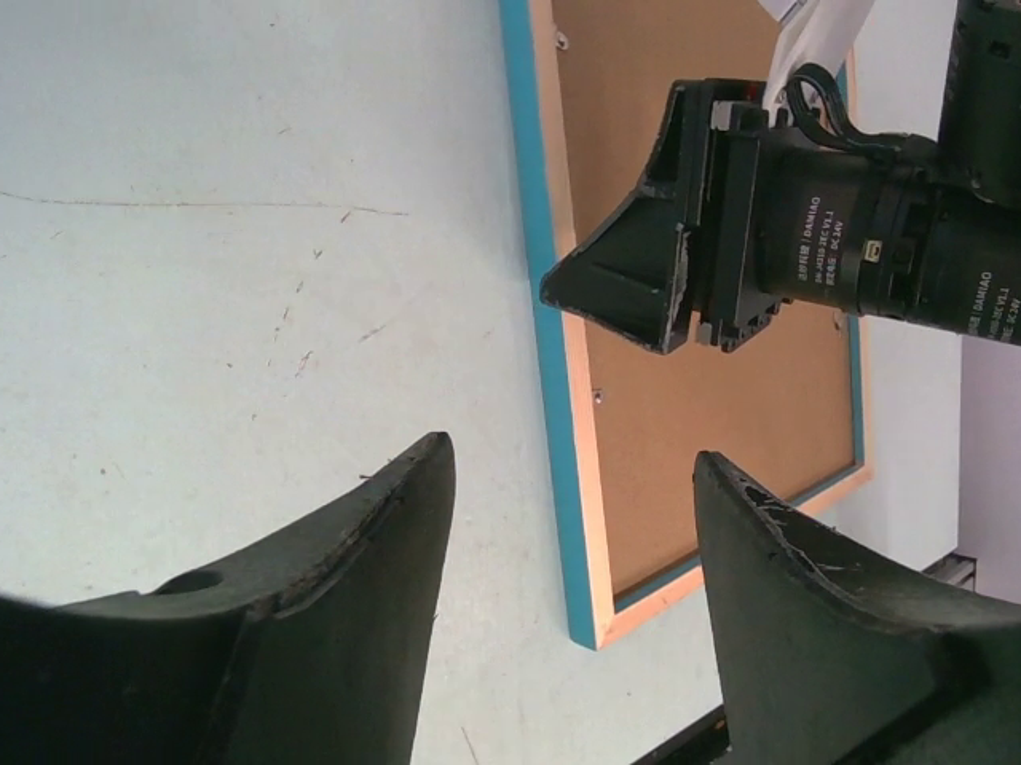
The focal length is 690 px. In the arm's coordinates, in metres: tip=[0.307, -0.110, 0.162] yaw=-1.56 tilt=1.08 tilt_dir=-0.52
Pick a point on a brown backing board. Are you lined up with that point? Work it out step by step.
Brown backing board: at (753, 405)
Spot straight below the gripper: (298, 427)
Error right in the image ≈ 0.306 m
Error up in the image ≈ -0.003 m
Image right, in the arm's axes = (cos(yaw), sin(yaw)) = (cos(-1.56), sin(-1.56)) = (0.011, -1.000)
Image up, in the arm's axes = (-sin(yaw), cos(yaw)) = (1.000, 0.011)
Move = error right × image right + error up × image up = 0.306 × (0.011, -1.000) + (-0.003) × (1.000, 0.011) = (0.000, -0.306) m
Target = tip + move = (0.307, -0.110) + (0.000, -0.306) = (0.307, -0.416) m
Length of the move = √(0.000² + (-0.306)²) = 0.306 m
Lined up (within 0.02 m)? 0.306 ≥ 0.02, so no
